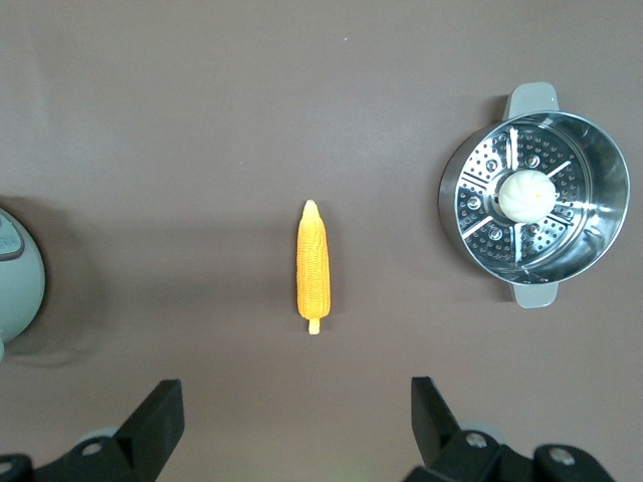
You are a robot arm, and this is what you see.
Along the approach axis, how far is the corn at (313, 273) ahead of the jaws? 0.412 metres
